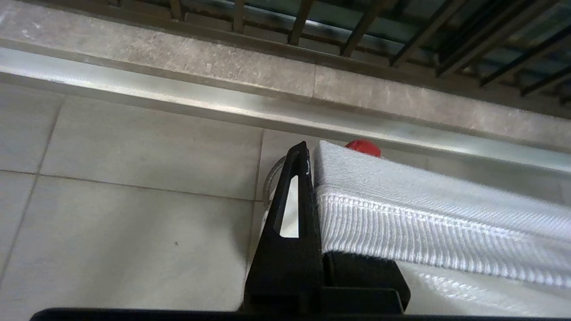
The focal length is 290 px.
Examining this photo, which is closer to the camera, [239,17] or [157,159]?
[239,17]

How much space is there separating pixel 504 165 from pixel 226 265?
1.107 m

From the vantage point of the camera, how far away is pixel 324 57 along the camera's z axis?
0.717 meters

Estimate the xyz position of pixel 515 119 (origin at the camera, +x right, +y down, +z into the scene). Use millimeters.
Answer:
(684, -136, 850)

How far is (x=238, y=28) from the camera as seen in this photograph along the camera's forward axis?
0.660 meters

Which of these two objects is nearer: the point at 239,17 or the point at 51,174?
the point at 239,17

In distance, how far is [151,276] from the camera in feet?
2.581

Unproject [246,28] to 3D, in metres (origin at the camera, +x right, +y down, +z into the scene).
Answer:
(-0.091, -0.322, 0.678)

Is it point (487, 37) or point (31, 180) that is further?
point (31, 180)

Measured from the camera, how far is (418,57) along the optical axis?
2.512 ft

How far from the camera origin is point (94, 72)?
74.7 centimetres

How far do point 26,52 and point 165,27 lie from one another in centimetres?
34.7

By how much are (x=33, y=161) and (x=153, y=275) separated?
45.6 centimetres

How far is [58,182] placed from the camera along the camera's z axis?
0.788m

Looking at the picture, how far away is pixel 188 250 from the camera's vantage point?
0.828 meters

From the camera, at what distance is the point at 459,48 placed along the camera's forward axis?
2.268 feet

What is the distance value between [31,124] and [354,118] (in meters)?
0.915

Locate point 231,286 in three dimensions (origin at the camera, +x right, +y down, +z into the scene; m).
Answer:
(-0.156, 0.352, 0.832)

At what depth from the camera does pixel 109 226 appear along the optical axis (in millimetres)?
792

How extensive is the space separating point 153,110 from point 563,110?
1229 mm

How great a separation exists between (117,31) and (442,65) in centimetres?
80.3
